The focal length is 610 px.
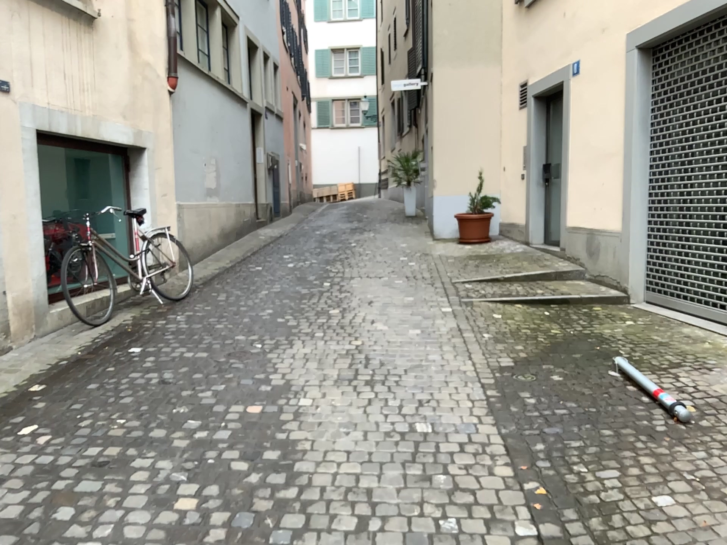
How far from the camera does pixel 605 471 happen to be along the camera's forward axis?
263 cm

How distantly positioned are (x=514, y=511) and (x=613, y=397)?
51.9 inches

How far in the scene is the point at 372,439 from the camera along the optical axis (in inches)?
119

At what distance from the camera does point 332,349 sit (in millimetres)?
4418

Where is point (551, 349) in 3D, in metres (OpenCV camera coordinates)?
(1.40, 0.55, 4.39)

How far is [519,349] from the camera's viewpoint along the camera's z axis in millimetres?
4406

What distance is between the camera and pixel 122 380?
12.7 ft

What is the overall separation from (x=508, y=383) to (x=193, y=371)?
2.03 meters

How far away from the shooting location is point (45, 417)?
3.33 metres

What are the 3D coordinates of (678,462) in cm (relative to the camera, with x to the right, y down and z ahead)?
(141, 83, 266)

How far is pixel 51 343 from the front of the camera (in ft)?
15.5

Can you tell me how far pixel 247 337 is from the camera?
15.5 feet

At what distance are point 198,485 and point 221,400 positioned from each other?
0.94 m

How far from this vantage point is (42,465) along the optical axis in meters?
2.81

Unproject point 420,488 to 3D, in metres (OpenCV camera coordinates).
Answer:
(0.27, 0.92, 2.59)

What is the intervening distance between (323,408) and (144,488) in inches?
42.9

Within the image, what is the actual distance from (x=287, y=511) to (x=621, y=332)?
11.1ft
